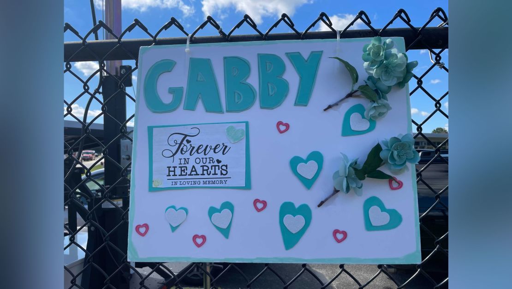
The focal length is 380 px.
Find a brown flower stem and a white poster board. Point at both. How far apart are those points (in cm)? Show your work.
Brown flower stem: at (341, 100), depth ≈ 90.6 cm
White poster board: at (263, 157), depth ≈ 90.9 cm
Gap across the image ≈ 22.9 cm
Depth gap = 90.9 − 90.6 = 0.3 cm
Distance = √(gap across the image² + depth gap²) = √(22.9² + 0.3²) = 22.9 cm
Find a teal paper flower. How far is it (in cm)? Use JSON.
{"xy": [387, 63], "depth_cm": 85.9}
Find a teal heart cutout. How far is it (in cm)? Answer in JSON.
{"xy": [293, 223], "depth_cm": 89.5}
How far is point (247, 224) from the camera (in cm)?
90.7
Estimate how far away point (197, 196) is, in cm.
91.6
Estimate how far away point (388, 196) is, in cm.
89.0
